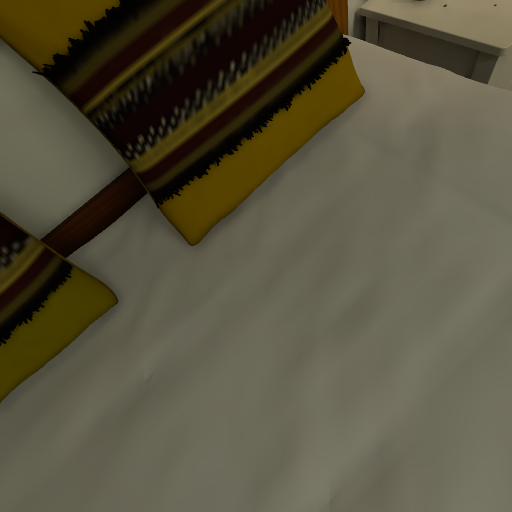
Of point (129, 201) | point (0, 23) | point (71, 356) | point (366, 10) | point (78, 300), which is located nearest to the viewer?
point (0, 23)

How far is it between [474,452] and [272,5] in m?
0.621

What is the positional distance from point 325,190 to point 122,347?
1.479 ft

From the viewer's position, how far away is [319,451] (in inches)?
15.65

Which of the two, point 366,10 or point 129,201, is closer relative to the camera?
point 129,201

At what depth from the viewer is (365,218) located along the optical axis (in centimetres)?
51.7

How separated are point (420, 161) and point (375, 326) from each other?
304mm

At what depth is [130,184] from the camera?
697mm

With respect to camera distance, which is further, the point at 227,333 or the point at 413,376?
the point at 227,333

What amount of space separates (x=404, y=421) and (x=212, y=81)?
0.514m

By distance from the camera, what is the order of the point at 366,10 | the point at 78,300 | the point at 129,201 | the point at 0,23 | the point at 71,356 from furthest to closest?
the point at 366,10 > the point at 129,201 > the point at 71,356 > the point at 78,300 > the point at 0,23

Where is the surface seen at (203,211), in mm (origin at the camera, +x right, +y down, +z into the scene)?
(-91, -77, 544)

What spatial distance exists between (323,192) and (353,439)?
38.5 cm

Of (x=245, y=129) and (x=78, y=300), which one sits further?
(x=78, y=300)

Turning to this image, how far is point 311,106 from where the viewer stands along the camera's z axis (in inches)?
20.84

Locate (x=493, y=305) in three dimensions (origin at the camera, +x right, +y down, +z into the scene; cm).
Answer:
(31.7, 6.6, 41.8)

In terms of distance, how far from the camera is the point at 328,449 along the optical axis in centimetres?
39.7

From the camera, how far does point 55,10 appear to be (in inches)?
14.96

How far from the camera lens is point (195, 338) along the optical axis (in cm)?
51.2

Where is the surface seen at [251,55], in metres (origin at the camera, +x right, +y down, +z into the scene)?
(-0.006, -0.283, 0.441)

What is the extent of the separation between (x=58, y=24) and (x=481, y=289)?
64.2cm

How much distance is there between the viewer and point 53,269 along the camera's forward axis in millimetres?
506

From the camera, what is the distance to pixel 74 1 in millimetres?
378
